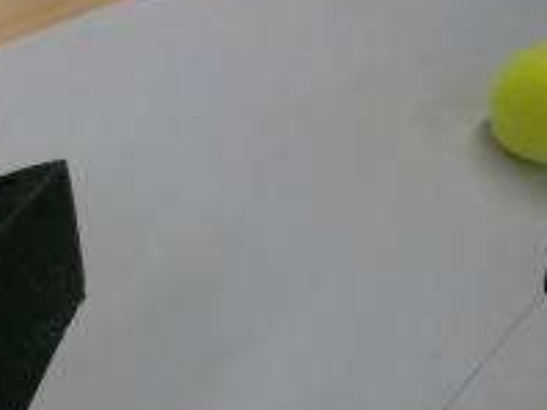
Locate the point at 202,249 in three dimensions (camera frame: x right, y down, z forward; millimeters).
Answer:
(-32, 20, 270)

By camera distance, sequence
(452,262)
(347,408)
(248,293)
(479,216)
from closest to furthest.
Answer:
(347,408)
(248,293)
(452,262)
(479,216)

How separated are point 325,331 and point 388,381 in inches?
1.31

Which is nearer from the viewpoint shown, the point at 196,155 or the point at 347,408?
the point at 347,408

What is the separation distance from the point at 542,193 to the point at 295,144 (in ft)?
0.471

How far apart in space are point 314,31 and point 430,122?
4.00 inches

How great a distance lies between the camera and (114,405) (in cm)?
21.6

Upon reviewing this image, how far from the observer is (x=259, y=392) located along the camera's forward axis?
0.230m

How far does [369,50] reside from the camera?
1.311ft

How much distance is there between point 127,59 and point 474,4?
27.4 centimetres

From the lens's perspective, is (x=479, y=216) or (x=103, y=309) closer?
(x=103, y=309)

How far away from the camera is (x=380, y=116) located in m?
0.355

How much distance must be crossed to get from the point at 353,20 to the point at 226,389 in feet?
0.934

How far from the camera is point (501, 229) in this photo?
313 millimetres

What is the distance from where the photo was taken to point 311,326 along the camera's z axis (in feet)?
0.834

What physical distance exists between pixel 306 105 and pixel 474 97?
0.117 meters

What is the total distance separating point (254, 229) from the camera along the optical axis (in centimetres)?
28.3

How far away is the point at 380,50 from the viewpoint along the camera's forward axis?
1.318 feet

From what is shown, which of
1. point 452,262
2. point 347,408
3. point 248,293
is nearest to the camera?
point 347,408

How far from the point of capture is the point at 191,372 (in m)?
0.230

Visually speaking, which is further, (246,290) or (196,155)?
(196,155)

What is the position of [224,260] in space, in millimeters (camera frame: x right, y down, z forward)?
(-22, 25, 268)

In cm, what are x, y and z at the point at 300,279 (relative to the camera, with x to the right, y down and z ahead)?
(1.2, 3.4, 26.9)
